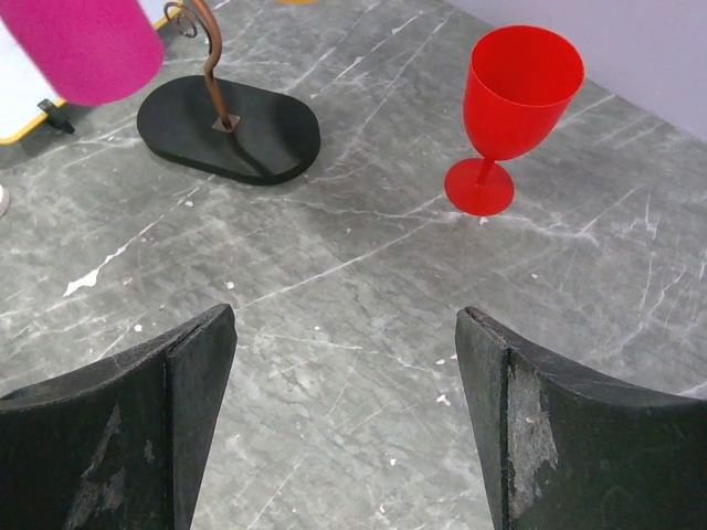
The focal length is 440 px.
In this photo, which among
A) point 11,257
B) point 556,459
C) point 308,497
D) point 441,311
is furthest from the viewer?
point 11,257

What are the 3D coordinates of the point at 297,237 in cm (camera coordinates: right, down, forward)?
(-6.6, -2.5, 45.1)

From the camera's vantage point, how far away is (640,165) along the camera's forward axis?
0.481 meters

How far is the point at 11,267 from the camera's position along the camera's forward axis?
44.3 cm

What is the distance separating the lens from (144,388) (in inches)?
3.29

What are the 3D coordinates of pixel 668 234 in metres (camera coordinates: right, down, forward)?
(0.317, -0.028, 0.444)

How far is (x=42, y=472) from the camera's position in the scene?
5.8 cm

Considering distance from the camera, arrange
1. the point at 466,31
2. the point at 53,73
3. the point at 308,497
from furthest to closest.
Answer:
1. the point at 466,31
2. the point at 308,497
3. the point at 53,73

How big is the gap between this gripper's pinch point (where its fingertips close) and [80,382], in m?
0.086

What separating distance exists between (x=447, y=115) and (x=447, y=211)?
0.439 ft

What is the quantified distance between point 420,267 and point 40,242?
40.0 centimetres

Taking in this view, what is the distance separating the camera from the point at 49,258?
1.466ft

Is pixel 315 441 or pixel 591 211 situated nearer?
pixel 315 441

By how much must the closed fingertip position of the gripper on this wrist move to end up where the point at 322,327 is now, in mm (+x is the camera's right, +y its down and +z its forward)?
(-34, 45, 260)

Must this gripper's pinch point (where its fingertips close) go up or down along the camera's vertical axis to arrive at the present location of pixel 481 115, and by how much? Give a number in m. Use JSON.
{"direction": "up", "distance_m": 0.131}

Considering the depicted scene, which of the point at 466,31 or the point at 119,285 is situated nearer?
the point at 119,285

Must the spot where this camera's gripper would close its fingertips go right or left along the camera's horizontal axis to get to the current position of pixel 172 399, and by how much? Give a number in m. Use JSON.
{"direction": "left", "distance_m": 0.039}

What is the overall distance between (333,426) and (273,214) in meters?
0.223

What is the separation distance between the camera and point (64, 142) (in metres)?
0.511

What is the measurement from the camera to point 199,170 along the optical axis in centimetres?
48.9

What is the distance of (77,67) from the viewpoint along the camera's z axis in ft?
0.916

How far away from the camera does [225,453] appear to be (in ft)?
1.199

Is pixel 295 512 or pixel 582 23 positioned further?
pixel 582 23

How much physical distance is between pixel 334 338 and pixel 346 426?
0.258 ft

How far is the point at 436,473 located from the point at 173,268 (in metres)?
0.314

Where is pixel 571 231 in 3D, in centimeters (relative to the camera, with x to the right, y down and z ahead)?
(21.7, -3.2, 44.8)
